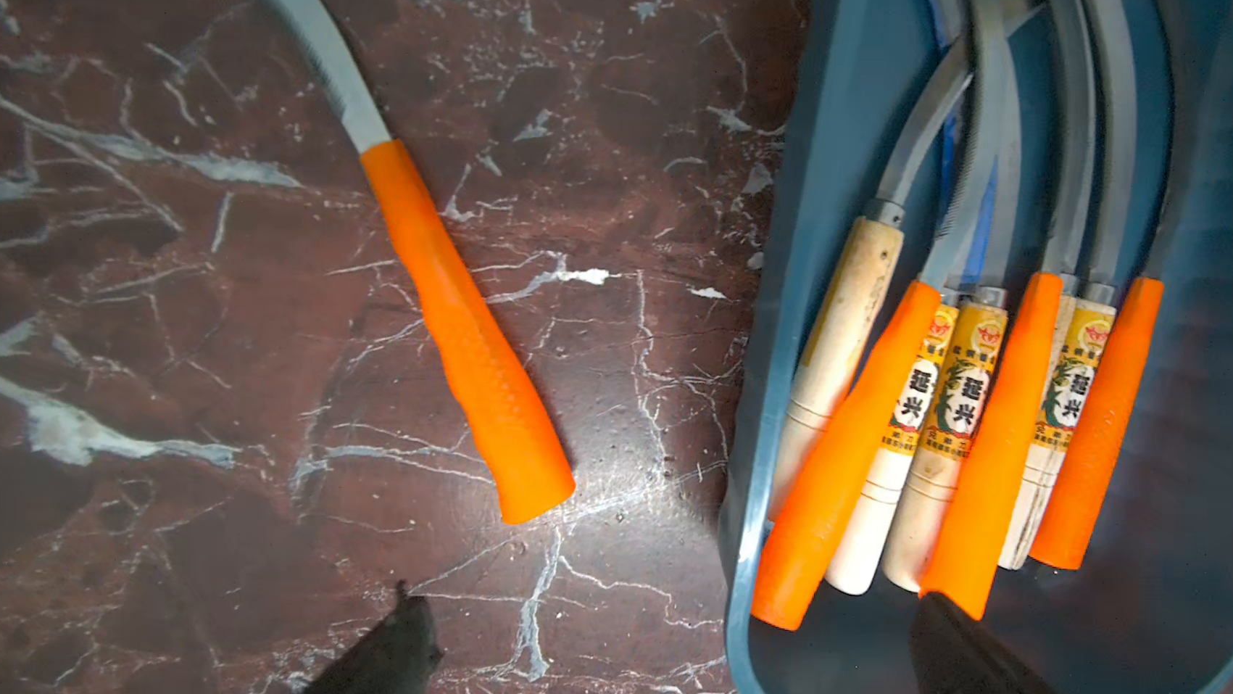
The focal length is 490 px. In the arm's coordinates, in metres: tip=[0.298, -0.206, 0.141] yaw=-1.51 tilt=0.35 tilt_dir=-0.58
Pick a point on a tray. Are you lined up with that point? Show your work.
Tray: pixel (832, 132)
Going straight down, the gripper lands at: (613, 403)
Gap right in the picture ~ 0.056 m
Gap up in the picture ~ 0.095 m
Picture right, in the arm's axes = (cos(yaw), sin(yaw)) = (cos(-1.51), sin(-1.51)) = (0.061, -0.998)
Picture up, in the arm's axes = (-sin(yaw), cos(yaw)) = (0.998, 0.061)
Move = gap right * picture right + gap up * picture up = 0.056 * (0.061, -0.998) + 0.095 * (0.998, 0.061) = (0.098, -0.050) m
Target = tip + move = (0.298, -0.206) + (0.098, -0.050) = (0.396, -0.256) m
Length of the move = sqrt(0.098**2 + (-0.050)**2) = 0.110 m
Lined up (within 0.02 m)? 0.110 >= 0.02, so no
